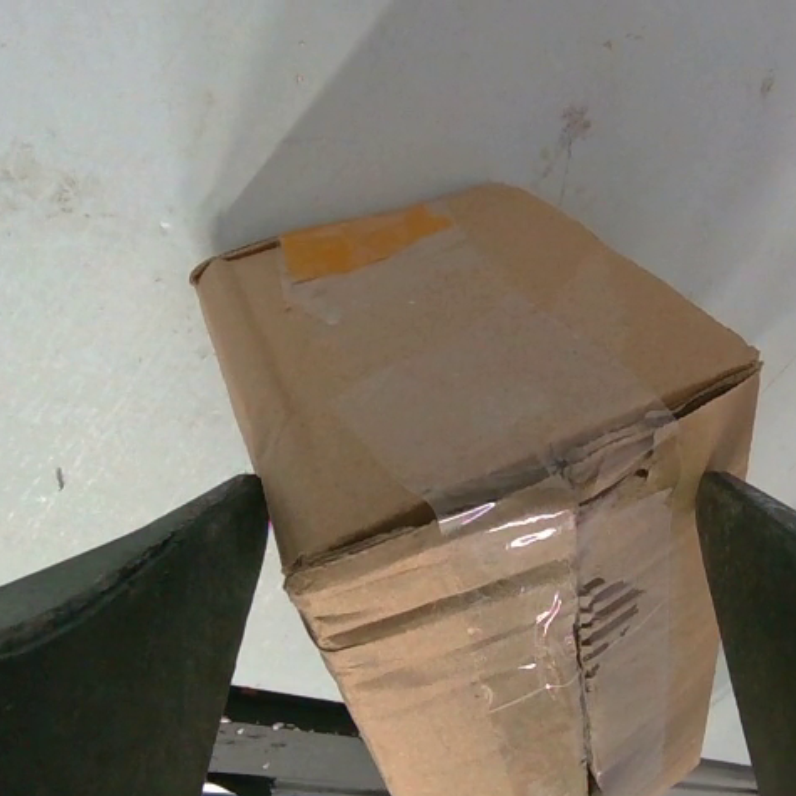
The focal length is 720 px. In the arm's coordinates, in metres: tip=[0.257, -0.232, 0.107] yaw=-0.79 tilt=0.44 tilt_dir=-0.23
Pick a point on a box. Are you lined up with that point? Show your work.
Box: pixel (493, 398)
Spot straight below the gripper: (479, 489)
Offset right in the image ≈ 0.005 m
Offset up in the image ≈ 0.021 m
Image right, in the arm's axes = (cos(yaw), sin(yaw)) = (cos(-0.79), sin(-0.79)) = (0.704, -0.710)
Image up, in the arm's axes = (-sin(yaw), cos(yaw)) = (0.710, 0.704)
Move = offset right × image right + offset up × image up = 0.005 × (0.704, -0.710) + 0.021 × (0.710, 0.704) = (0.018, 0.011) m
New position = tip + move = (0.257, -0.232) + (0.018, 0.011) = (0.275, -0.221) m
Length of the move = √(0.018² + 0.011²) = 0.021 m
Lined up (within 0.02 m)? 0.021 ≥ 0.02, so no
